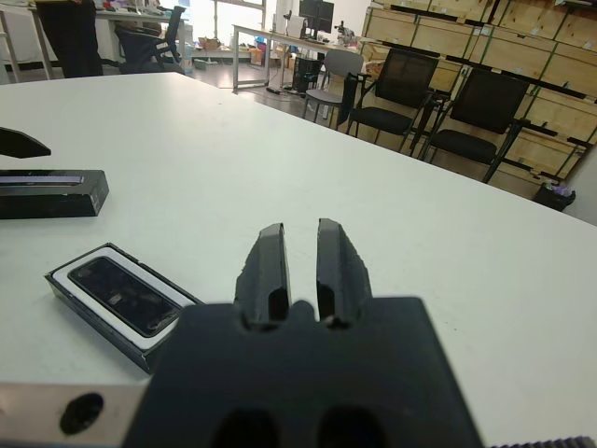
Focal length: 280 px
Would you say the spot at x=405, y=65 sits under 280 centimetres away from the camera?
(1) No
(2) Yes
2
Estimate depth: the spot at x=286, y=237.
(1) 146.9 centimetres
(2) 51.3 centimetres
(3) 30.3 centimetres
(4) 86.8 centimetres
3
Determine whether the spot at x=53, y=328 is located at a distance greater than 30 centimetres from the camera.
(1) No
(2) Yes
1
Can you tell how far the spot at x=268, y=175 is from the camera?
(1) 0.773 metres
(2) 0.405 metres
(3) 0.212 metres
2
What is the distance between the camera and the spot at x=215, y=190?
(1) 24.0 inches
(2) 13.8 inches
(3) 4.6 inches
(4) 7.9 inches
2
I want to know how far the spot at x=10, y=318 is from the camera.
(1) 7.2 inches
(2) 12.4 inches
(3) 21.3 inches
1
